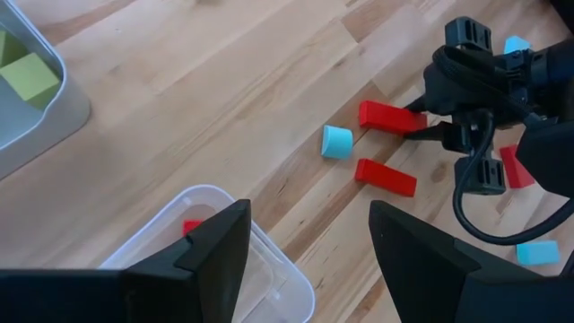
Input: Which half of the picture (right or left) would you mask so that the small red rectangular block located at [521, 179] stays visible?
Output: left
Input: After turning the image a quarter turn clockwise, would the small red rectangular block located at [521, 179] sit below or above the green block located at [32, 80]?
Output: below
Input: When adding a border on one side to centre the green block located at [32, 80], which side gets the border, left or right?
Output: left
